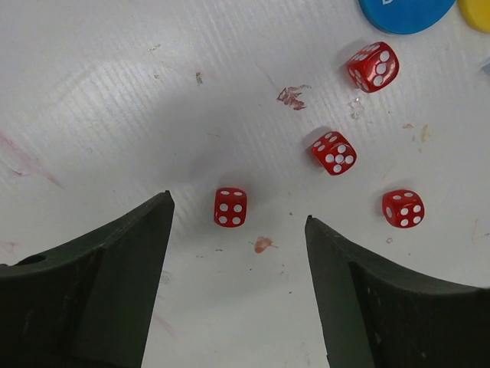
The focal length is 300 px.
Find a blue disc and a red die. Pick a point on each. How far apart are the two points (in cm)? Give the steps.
Blue disc: at (399, 17), depth ≈ 14.2 cm
Red die: at (373, 68), depth ≈ 13.9 cm
Offset in the image plane ≈ 3.0 cm
Depth offset = 14.2 − 13.9 = 0.3 cm
Total distance = √(offset in the image plane² + depth offset²) = √(3.0² + 0.3²) = 3.0 cm
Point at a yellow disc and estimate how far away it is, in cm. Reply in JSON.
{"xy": [477, 15], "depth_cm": 14.5}
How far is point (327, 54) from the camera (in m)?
0.151
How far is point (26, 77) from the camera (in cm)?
14.4
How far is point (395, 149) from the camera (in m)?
0.174
